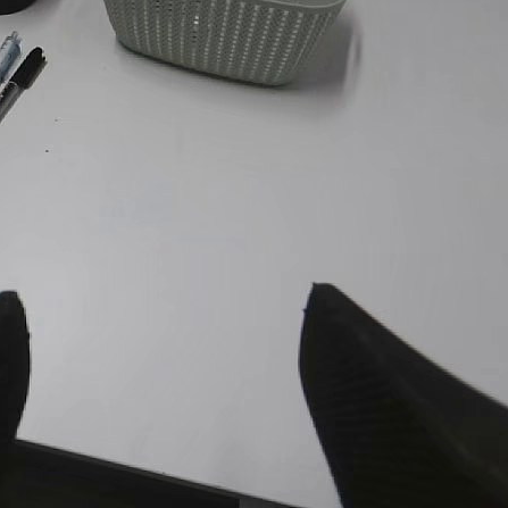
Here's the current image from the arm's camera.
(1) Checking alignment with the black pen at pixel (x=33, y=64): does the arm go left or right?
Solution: Left
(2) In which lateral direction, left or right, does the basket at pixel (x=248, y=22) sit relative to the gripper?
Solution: Right
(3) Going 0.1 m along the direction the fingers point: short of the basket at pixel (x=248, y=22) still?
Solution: Yes
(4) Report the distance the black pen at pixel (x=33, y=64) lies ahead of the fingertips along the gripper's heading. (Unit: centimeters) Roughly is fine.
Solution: 39 cm
